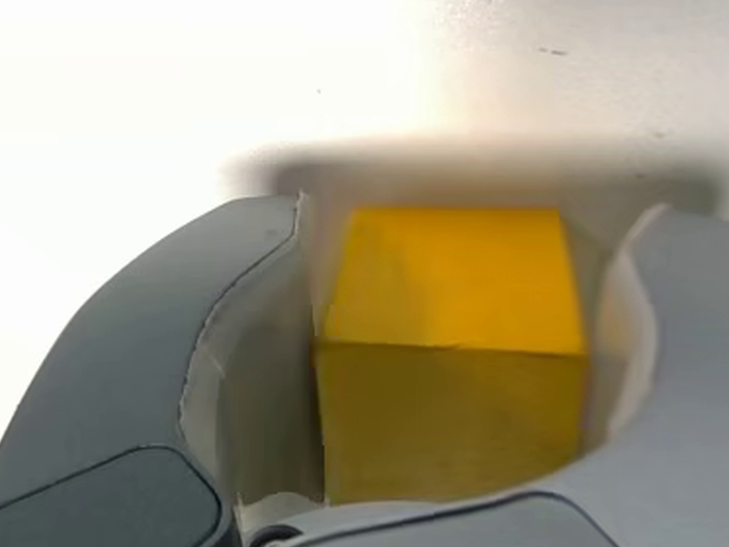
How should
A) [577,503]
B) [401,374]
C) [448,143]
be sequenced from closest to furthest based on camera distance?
[577,503], [401,374], [448,143]

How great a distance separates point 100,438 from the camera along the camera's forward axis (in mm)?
76

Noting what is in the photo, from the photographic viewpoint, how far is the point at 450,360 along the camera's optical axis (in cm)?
11.3

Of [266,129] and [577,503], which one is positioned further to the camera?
[266,129]

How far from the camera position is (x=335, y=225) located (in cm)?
14.9

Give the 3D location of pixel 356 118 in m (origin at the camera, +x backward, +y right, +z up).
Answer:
(-0.136, -0.002, 0.028)

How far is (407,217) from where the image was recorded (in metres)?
0.140

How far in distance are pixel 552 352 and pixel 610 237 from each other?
4.2cm

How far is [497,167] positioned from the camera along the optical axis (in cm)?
13.8

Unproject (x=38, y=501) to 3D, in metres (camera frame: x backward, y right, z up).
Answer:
(-0.070, -0.031, -0.022)

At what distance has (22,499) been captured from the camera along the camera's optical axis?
7.0 centimetres

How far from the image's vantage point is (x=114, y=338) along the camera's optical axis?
88 mm

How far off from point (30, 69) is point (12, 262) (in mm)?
48

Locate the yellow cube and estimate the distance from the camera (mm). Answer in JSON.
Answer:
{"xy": [448, 342], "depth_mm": 113}

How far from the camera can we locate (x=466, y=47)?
0.415 ft

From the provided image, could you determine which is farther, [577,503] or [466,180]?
[466,180]

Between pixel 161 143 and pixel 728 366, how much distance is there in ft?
0.346
